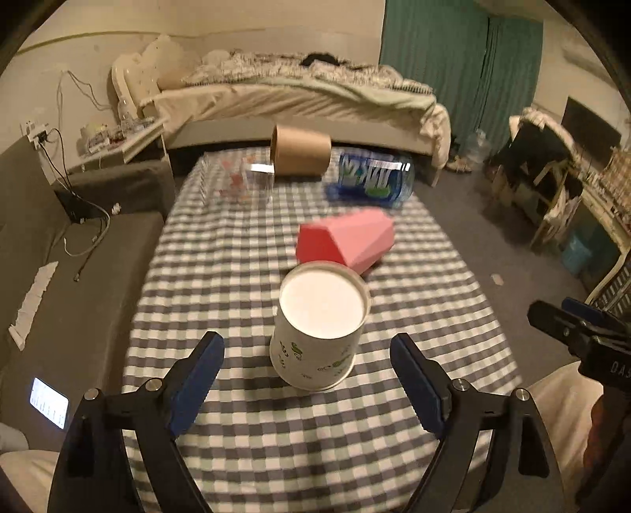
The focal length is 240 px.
The point at (404, 247) lies at roughly 29.1 cm from the camera.
The point at (364, 409) lies at roughly 16.3 cm from the camera.
Between the point at (166, 227) and the point at (457, 310), the distance is 37.4 cm.
The distance between the lens and the point at (457, 310) is 23.0 cm.
